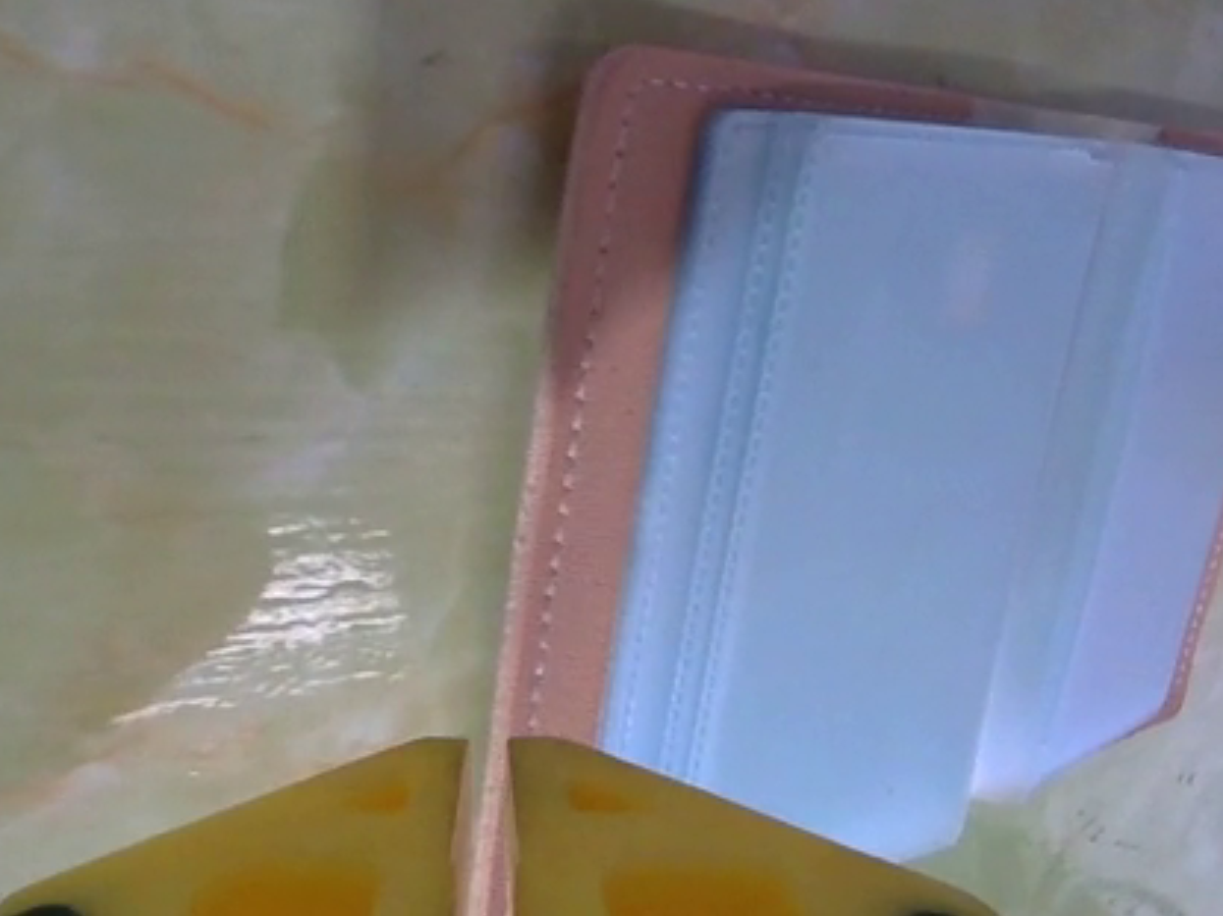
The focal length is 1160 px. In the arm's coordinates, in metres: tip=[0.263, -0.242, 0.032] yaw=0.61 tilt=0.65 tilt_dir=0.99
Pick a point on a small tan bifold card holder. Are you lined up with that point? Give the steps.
Small tan bifold card holder: at (909, 378)
Spot straight below the gripper: (367, 622)
Gap right in the picture ~ 0.061 m
Gap up in the picture ~ 0.018 m
Picture right, in the arm's axes = (cos(yaw), sin(yaw)) = (cos(0.61), sin(0.61)) = (0.820, 0.573)
Picture up, in the arm's axes = (-sin(yaw), cos(yaw)) = (-0.573, 0.820)
Move = gap right * picture right + gap up * picture up = 0.061 * (0.820, 0.573) + 0.018 * (-0.573, 0.820) = (0.040, 0.050) m
Target = tip + move = (0.263, -0.242) + (0.040, 0.050) = (0.303, -0.192) m
Length of the move = sqrt(0.040**2 + 0.050**2) = 0.064 m
Lined up (within 0.02 m)? 0.064 >= 0.02, so no
